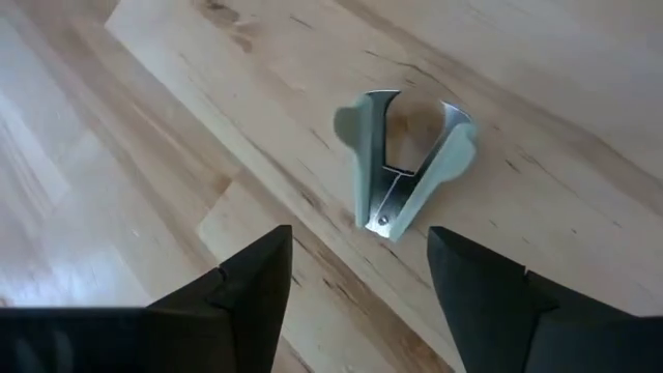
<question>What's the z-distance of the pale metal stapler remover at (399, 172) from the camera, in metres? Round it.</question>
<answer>0.13 m</answer>
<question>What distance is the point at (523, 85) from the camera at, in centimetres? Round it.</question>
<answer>13 cm</answer>
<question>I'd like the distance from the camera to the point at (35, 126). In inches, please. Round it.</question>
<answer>9 in</answer>
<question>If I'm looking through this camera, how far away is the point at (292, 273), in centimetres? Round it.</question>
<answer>15 cm</answer>
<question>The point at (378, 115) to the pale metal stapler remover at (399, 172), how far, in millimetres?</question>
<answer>23 mm</answer>
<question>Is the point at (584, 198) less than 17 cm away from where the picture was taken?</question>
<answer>yes</answer>
